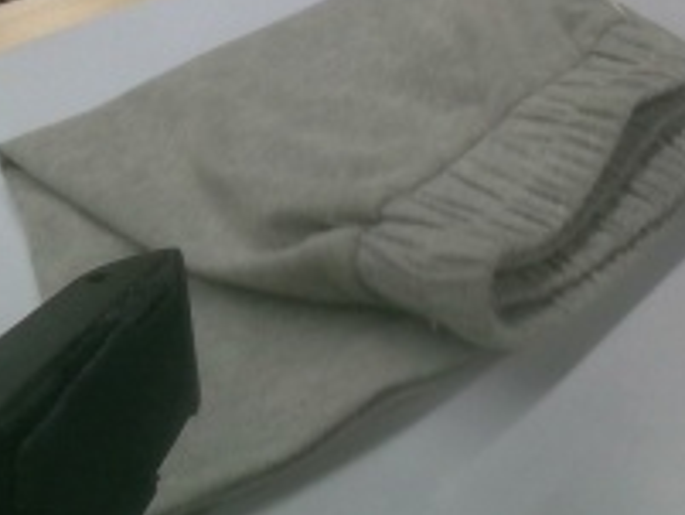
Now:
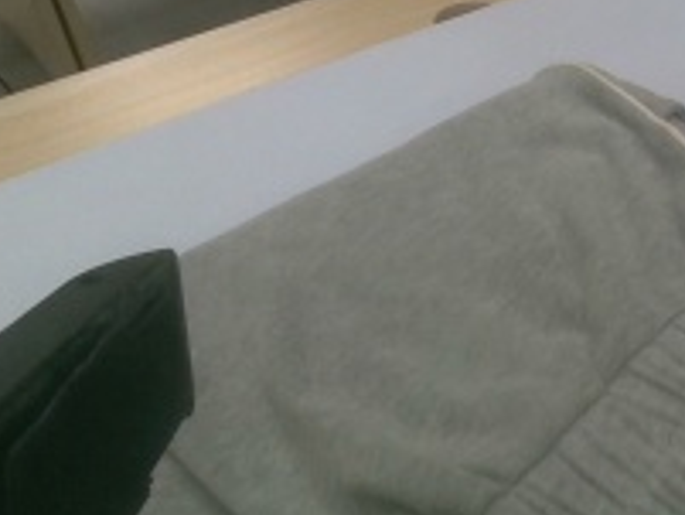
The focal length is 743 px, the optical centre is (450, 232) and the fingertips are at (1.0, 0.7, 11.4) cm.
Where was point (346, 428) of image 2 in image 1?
[264, 177]
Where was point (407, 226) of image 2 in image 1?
[323, 54]
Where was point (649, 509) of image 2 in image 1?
[523, 197]
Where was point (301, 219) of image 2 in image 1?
[228, 57]
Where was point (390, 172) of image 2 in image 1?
[308, 19]
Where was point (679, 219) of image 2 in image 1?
[558, 13]
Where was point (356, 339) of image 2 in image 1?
[276, 131]
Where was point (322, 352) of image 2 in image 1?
[246, 143]
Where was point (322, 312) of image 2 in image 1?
[246, 116]
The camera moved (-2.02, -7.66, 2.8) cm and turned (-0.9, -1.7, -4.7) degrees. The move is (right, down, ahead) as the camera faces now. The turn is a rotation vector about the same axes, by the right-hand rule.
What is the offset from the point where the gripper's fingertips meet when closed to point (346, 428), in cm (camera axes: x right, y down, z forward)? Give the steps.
Match in image 1: (264, 177)
Lens distortion: small
Without the rotation = (264, 177) rotated by (0.9, 1.7, 4.7) degrees = (293, 152)
Parallax in y = 152 − 428 = -276 px
Pixels from centre = 152 − 232 = -80 px
Depth = (focal length × move down − pixels from centre × move ahead) / parallax = (743 × (-7.66) − (-80) × 2.8) / (-276) = (-5691.38 − (-224)) / (-276) = -5467.38 / (-276) = 19.8 cm
Right of the camera = (x − centre x) × depth / focal length = (346 − 450) × 19.8 / 743 = -2.8 cm
Down from the camera = (y − centre y) × depth / focal length = (428 − 232) × 19.8 / 743 = 5.2 cm
From the fingertips = (right, down, depth) − fingertips = (-2.8, 5.2, 19.8) − (1.0, 0.7, 11.4) = (-3.8, 4.5, 8.4) cm
Between the fingers? no
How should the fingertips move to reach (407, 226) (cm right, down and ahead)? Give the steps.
Match in image 1: (323, 54)
Lens distortion: small
Without the rotation = (323, 54) rotated by (0.9, 1.7, 4.7) degrees = (361, 34)
Parallax in y = 34 − 226 = -192 px
Pixels from centre = 34 − 232 = -198 px
Depth = (focal length × move down − pixels from centre × move ahead) / parallax = (743 × (-7.66) − (-198) × 2.8) / (-192) = (-5691.38 − (-554.4)) / (-192) = -5136.98 / (-192) = 26.8 cm
Right of the camera = (x − centre x) × depth / focal length = (407 − 450) × 26.8 / 743 = -1.6 cm
Down from the camera = (y − centre y) × depth / focal length = (226 − 232) × 26.8 / 743 = -0.2 cm
From the fingertips = (right, down, depth) − fingertips = (-1.6, -0.2, 26.8) − (1.0, 0.7, 11.4) = (-2.6, -0.9, 15.4) cm
Between the fingers? no
